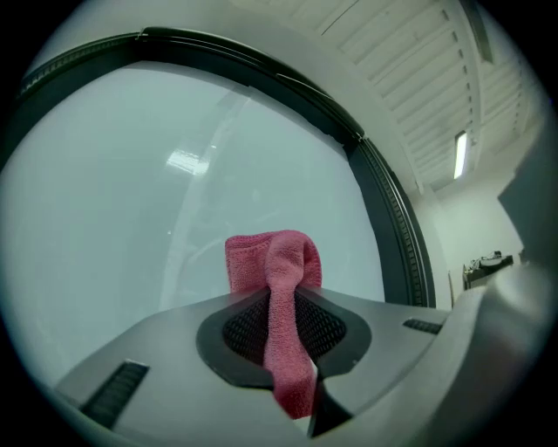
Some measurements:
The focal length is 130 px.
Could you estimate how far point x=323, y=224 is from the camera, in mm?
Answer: Its depth is about 204 millimeters.
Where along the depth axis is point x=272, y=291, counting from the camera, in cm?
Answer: Estimated at 10.2 centimeters.
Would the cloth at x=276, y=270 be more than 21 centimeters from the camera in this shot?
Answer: nope
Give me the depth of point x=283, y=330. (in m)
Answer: I'd say 0.095 meters.
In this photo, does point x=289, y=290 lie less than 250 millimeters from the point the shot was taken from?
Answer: yep
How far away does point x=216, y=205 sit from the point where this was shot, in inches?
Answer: The camera is 4.8 inches from point x=216, y=205.
